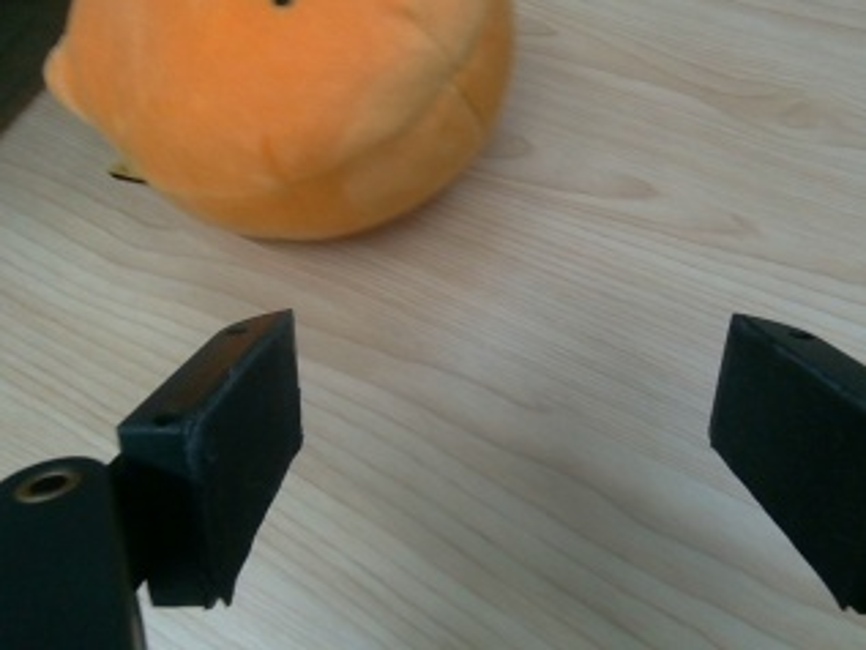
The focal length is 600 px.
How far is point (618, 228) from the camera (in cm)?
21.6
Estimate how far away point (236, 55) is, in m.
0.147
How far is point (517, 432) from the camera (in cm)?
18.8
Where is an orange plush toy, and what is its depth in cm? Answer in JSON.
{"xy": [296, 110], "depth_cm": 14.8}
